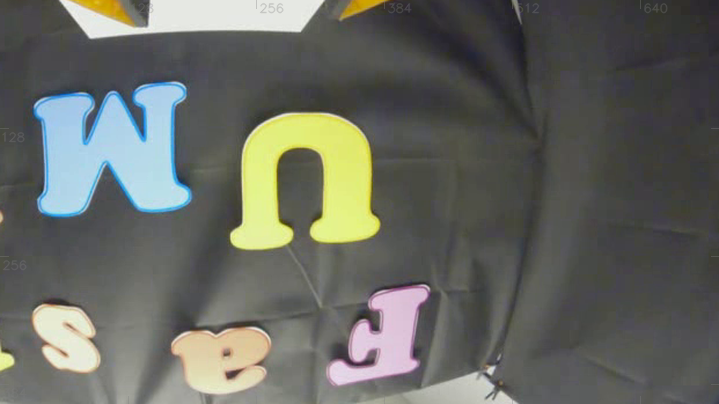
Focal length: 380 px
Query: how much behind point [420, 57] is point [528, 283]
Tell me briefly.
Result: About 25.4 centimeters further away.
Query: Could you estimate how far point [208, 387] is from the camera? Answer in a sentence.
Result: The camera is 85.9 centimeters from point [208, 387].
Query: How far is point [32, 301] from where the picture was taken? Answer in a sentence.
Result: It's 62.2 centimeters away.
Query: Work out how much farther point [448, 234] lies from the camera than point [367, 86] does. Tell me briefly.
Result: Roughly 18.8 centimeters farther from the camera.
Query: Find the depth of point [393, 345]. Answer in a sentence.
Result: It's 105.4 centimeters away.
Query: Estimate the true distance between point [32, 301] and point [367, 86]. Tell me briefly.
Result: Around 102.6 centimeters, point to point.
